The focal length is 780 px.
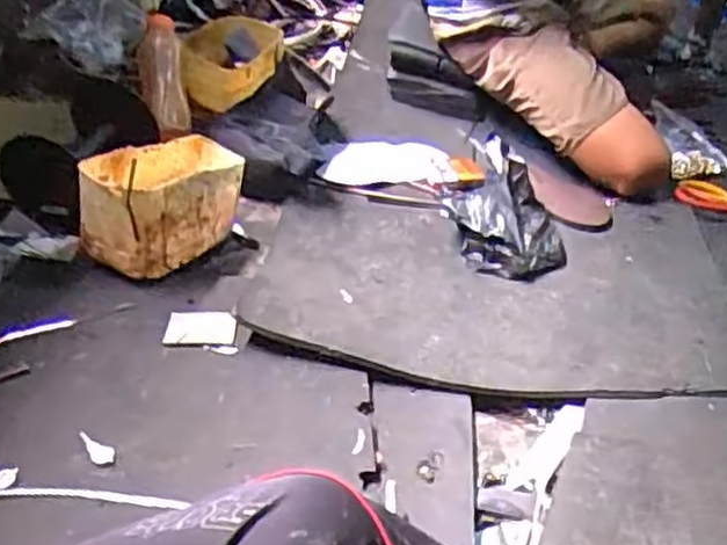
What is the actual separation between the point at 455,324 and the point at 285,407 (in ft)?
0.83

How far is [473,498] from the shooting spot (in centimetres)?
67.4

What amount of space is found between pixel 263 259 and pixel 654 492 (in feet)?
1.79

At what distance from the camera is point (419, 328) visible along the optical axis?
893 millimetres

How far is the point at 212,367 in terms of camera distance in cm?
80.8

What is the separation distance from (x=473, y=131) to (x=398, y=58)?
0.597 feet

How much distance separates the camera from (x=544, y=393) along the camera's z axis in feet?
2.67

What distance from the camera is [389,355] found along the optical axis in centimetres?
83.4

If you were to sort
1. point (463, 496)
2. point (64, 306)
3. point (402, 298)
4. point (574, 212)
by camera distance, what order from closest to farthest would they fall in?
point (463, 496) → point (64, 306) → point (402, 298) → point (574, 212)

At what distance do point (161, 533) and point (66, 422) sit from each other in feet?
1.07

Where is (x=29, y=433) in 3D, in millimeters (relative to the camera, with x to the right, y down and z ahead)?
(-290, 142, 708)

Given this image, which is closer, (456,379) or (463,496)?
(463,496)

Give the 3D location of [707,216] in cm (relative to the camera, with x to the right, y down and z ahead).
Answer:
(51.4, -8.5, 112.8)

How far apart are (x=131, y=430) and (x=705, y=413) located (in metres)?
0.54

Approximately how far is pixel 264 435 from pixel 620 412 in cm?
35.6

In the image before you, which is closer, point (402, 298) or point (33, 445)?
point (33, 445)

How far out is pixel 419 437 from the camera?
29.34 inches

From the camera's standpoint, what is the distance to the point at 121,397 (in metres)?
0.75

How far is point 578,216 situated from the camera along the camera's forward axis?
1.12 m

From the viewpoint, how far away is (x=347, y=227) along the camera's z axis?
42.23 inches

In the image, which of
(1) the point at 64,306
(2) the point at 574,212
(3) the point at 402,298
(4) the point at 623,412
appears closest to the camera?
(4) the point at 623,412

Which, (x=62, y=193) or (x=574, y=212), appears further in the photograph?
(x=574, y=212)

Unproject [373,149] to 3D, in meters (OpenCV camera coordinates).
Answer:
(0.018, -0.186, 1.199)
